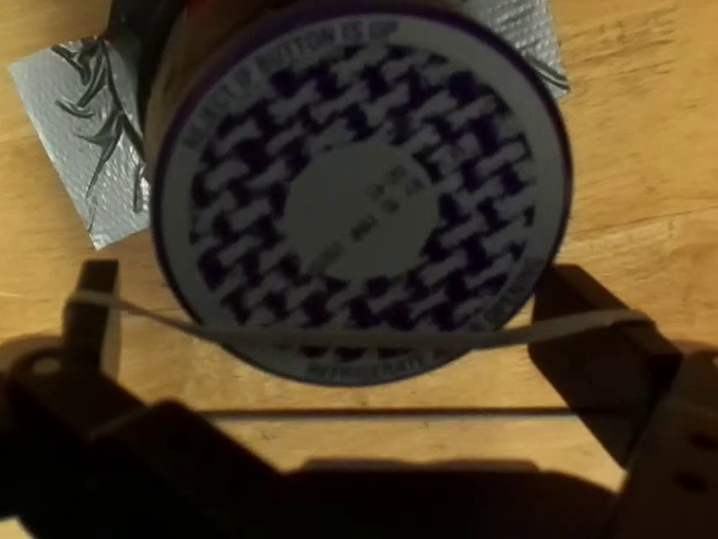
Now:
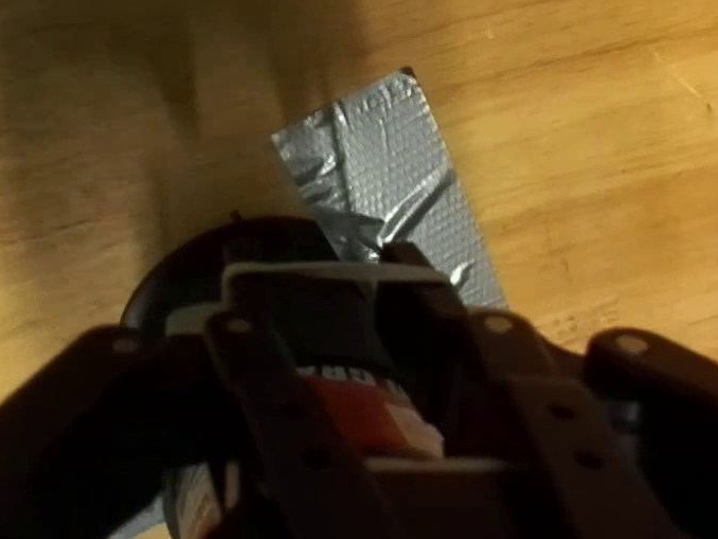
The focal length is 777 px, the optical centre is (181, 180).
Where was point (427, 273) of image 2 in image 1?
on the gripper
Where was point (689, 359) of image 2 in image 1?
on the gripper
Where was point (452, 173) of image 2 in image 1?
out of view
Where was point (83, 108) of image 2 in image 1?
out of view
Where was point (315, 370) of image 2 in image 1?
moved
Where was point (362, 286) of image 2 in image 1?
moved
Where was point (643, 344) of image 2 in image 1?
on the gripper
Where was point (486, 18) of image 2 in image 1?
out of view
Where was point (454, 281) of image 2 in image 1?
out of view
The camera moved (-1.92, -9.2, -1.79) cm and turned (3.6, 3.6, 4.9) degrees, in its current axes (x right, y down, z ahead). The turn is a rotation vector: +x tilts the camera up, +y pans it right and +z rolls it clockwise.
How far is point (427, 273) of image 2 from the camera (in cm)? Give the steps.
In image 1: it moves with the camera, so can't triangulate
Depth by eye ~ 14.8 cm
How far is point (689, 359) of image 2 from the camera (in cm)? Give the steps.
In image 1: it moves with the camera, so can't triangulate
Depth by eye ~ 11.7 cm
